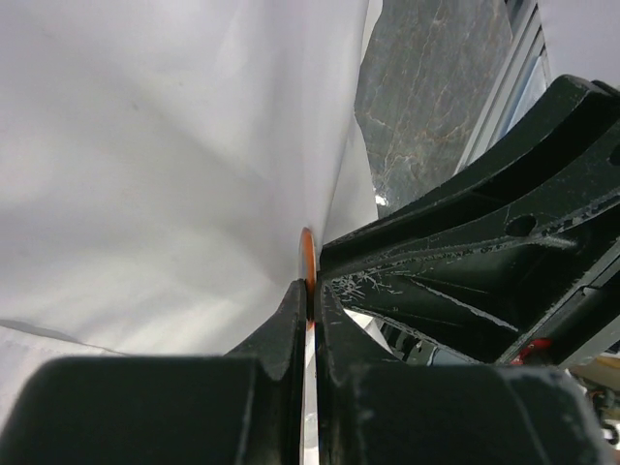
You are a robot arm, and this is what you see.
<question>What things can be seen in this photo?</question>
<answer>A black gripper with a thin orange item at its tips, a large smooth white surface, a black ridged object on the right, and a patch of grey floor or ground.</answer>
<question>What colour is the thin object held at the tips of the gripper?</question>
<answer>Orange</answer>
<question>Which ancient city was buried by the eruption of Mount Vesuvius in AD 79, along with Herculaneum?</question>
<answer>Pompeii</answer>
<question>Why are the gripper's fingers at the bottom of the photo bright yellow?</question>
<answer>They aren't yellow; the gripper's fingers are black.</answer>
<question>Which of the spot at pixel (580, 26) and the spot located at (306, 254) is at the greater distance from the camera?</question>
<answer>The spot at pixel (580, 26)</answer>
